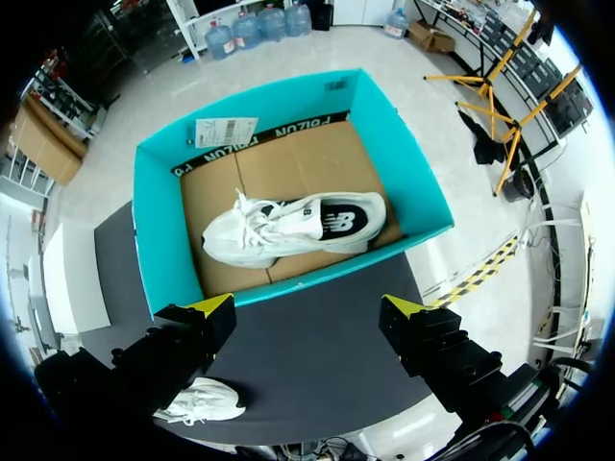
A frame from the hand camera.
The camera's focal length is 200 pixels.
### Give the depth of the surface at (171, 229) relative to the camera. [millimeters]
Around 301 millimeters.

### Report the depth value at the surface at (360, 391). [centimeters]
I'd estimate 30.0 centimeters.

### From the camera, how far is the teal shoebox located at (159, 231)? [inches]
About 10.3 inches.

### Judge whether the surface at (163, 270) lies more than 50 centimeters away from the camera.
No.

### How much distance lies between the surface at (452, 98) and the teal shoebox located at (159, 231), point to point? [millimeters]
That's roughly 2360 millimeters.

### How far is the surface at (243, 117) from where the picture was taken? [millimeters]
Somewhere near 297 millimeters.

